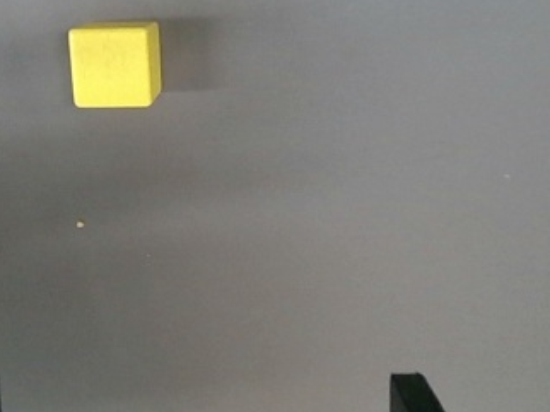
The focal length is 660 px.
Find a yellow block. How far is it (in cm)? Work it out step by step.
Location: (117, 53)
Endpoints: (115, 23), (115, 106)
Apparent size = 106 - 23 = 83 px
True size ≈ 5.2 cm
Distance = focal length * true size / apparent size = 660 * 5.2 / 83 = 41.3 cm
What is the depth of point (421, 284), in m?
0.50
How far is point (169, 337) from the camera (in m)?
0.52
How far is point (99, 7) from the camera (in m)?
0.46
